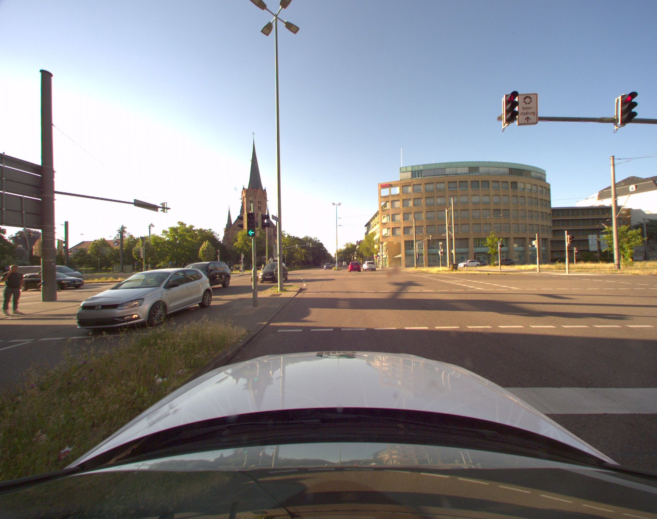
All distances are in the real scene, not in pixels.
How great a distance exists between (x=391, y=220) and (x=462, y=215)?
1705 cm

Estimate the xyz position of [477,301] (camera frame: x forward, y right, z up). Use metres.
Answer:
(8.52, 5.00, -1.49)

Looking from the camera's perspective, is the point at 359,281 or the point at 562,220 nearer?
the point at 359,281

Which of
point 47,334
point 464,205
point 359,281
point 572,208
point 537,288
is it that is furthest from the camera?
point 572,208

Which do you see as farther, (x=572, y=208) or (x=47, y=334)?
(x=572, y=208)

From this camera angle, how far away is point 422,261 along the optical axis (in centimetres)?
6223

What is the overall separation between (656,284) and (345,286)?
15.9 m

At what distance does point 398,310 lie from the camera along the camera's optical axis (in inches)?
288

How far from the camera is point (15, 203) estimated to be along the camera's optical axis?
11672 millimetres

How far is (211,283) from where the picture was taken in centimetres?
928

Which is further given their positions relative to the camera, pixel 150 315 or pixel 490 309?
pixel 490 309

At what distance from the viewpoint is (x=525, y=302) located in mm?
8255

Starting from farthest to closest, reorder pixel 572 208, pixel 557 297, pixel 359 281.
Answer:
pixel 572 208
pixel 359 281
pixel 557 297

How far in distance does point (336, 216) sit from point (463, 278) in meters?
38.9

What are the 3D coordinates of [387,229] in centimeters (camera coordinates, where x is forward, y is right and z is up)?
(6468, 1446, 730)

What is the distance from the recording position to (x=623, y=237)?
2774cm

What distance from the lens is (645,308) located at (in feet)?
23.6

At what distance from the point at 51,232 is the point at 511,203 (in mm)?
77474

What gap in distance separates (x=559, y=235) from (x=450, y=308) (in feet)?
307

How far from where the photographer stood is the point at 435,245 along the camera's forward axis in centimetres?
6276

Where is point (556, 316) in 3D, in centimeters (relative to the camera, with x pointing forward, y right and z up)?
(629, 571, -147)

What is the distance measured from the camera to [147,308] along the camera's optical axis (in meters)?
6.17

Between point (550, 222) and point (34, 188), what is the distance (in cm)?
9403
